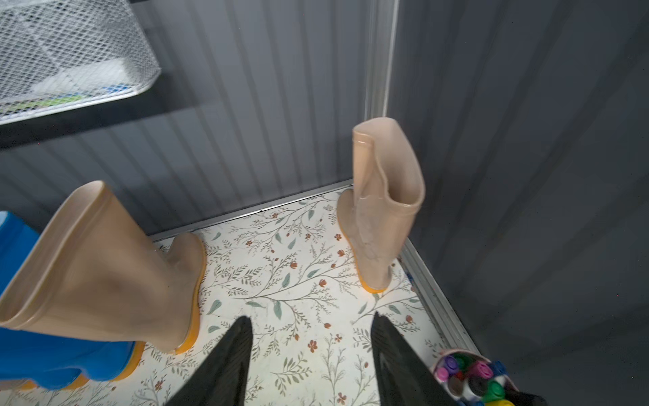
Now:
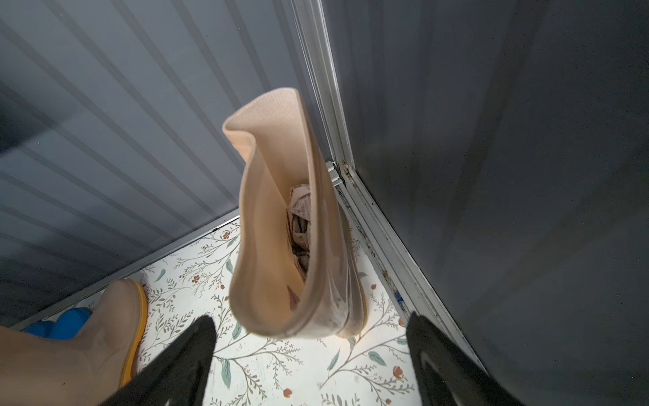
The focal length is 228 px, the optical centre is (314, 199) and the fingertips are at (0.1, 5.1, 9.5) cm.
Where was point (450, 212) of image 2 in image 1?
[453, 224]
